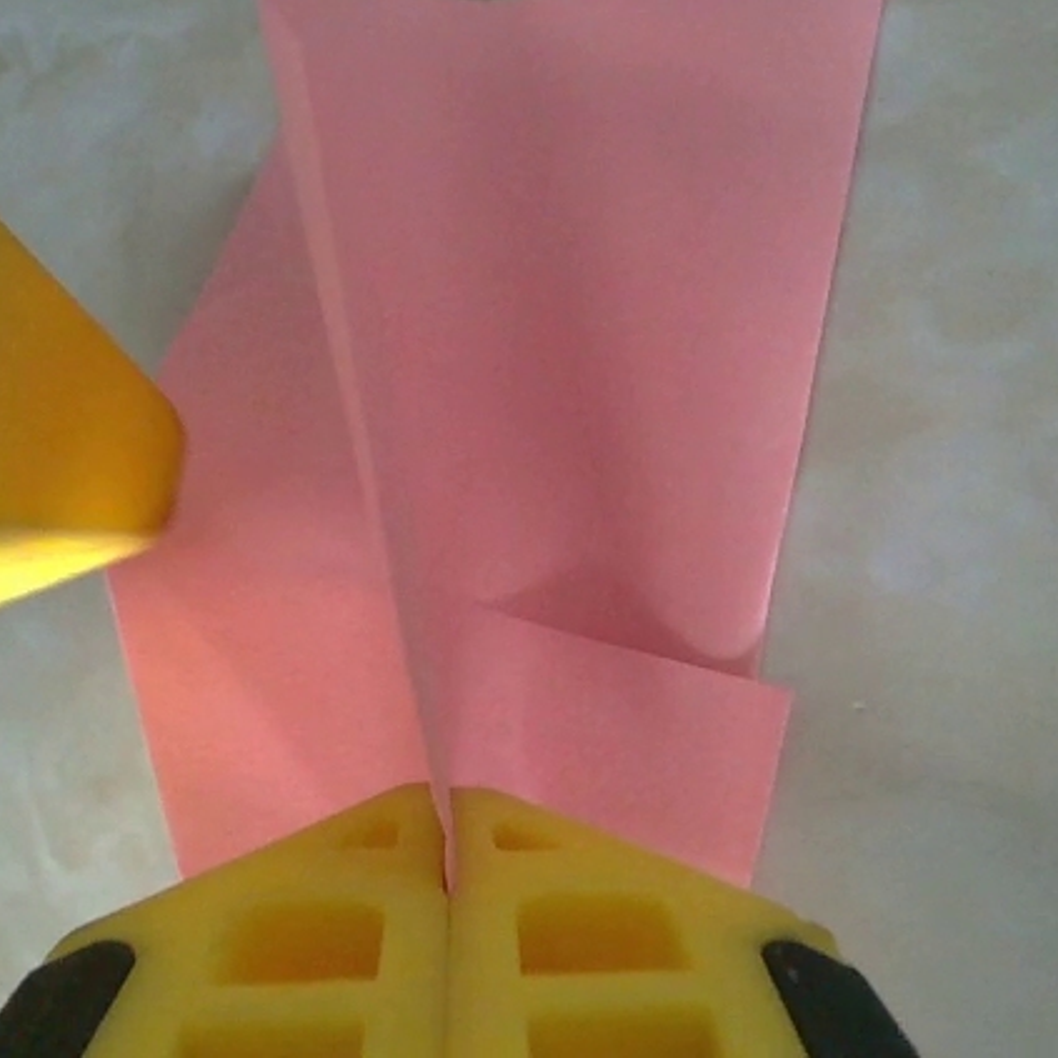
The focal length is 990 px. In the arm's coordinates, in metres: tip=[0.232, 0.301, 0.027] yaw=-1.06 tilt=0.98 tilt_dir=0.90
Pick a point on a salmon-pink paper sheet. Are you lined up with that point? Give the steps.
Salmon-pink paper sheet: pixel (491, 368)
Spot straight below the gripper: (525, 849)
Offset right in the image ≈ 0.001 m
Offset up in the image ≈ 0.058 m
Image right, in the arm's axes = (cos(yaw), sin(yaw)) = (cos(-1.06), sin(-1.06)) = (0.489, -0.872)
Image up, in the arm's axes = (-sin(yaw), cos(yaw)) = (0.872, 0.489)
Move = offset right · image right + offset up · image up = 0.001 · (0.489, -0.872) + 0.058 · (0.872, 0.489) = (0.051, 0.027) m
New position = tip + move = (0.232, 0.301) + (0.051, 0.027) = (0.283, 0.328) m
Length of the move = √(0.051² + 0.027²) = 0.058 m
Lined up (within 0.02 m)? 0.058 ≥ 0.02, so no
